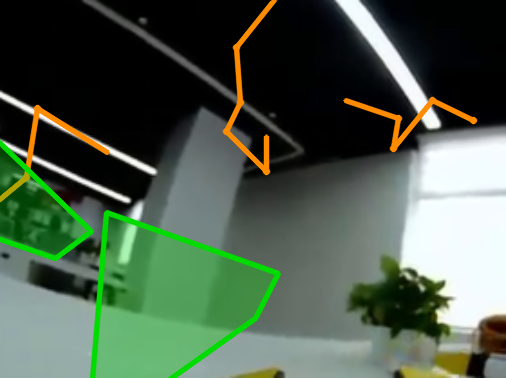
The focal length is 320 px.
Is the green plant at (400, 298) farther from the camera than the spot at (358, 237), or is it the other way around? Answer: Looks like the spot at (358, 237).
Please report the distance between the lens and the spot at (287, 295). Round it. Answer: Its depth is about 2.9m.
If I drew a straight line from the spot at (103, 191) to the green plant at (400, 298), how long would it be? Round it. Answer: It's about 4.6m.
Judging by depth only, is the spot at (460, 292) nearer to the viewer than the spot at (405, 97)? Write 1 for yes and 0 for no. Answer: 1
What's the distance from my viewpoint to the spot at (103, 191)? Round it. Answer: 4.5m.
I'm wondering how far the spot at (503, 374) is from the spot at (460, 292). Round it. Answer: Close to 2.1m.
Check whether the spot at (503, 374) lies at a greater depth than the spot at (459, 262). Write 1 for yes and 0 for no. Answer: 0
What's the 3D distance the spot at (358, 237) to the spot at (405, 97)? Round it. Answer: About 1.3m, straight-line.
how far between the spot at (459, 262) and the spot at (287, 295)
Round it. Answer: About 1.6m.
